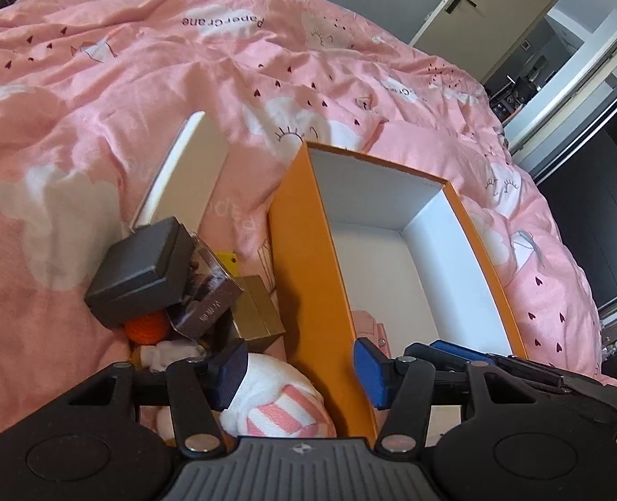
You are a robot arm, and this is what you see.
Q: between the spot at pixel (x=559, y=193) and the spot at pixel (x=200, y=1) which is further from camera
Answer in a sentence.
A: Looking at the spot at pixel (x=559, y=193) and the spot at pixel (x=200, y=1), the one further back is the spot at pixel (x=559, y=193).
Q: How far is the spot at pixel (x=200, y=269) from where the picture was taken? Answer in a sentence.
A: Seen from the camera, the spot at pixel (x=200, y=269) lies at a depth of 252 mm.
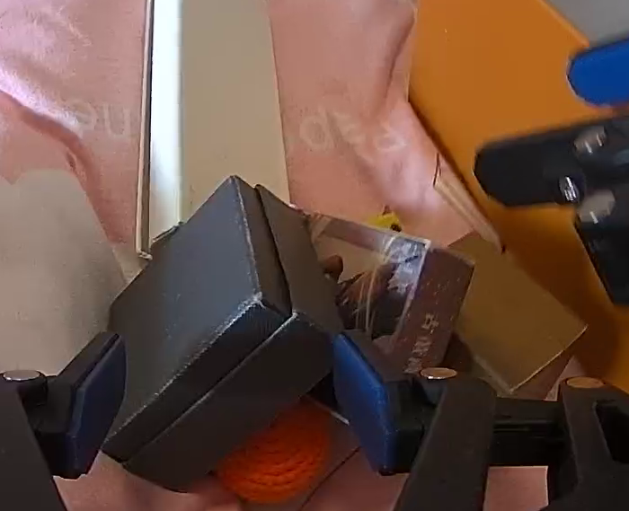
Q: between the spot at pixel (x=132, y=325) and the spot at pixel (x=16, y=95) which is further from camera
Answer in a sentence.
A: Looking at the spot at pixel (x=132, y=325) and the spot at pixel (x=16, y=95), the one further back is the spot at pixel (x=16, y=95).
Q: How far is the spot at pixel (x=207, y=95) from where the picture was taken? Answer in a sentence.
A: Seen from the camera, the spot at pixel (x=207, y=95) lies at a depth of 275 mm.
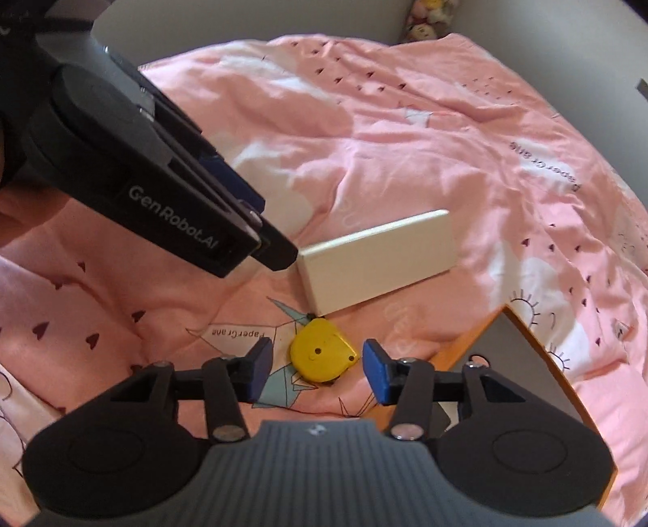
Q: between the spot at pixel (x=492, y=64) and the spot at pixel (x=435, y=91) which is further from camera
Answer in a sentence.
A: Looking at the spot at pixel (x=492, y=64) and the spot at pixel (x=435, y=91), the one further back is the spot at pixel (x=492, y=64).
Q: How far is the spot at pixel (x=114, y=432) from where the picture was taken? Answer in a sentence.
A: Seen from the camera, the spot at pixel (x=114, y=432) lies at a depth of 47 mm.
